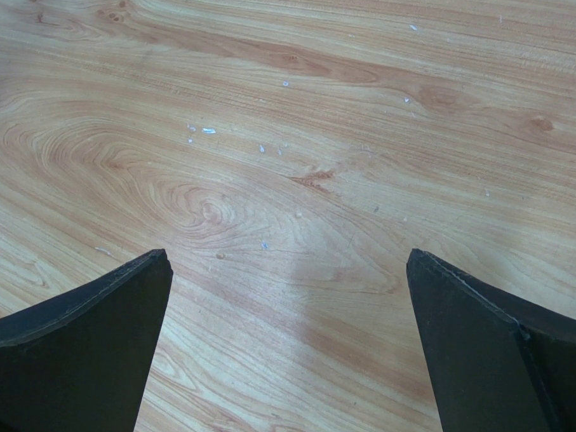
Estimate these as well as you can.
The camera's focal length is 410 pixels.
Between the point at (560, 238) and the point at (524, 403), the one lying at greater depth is the point at (560, 238).
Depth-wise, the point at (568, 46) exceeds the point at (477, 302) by 9.6 centimetres.
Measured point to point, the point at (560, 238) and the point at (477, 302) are 11.6 centimetres apart.
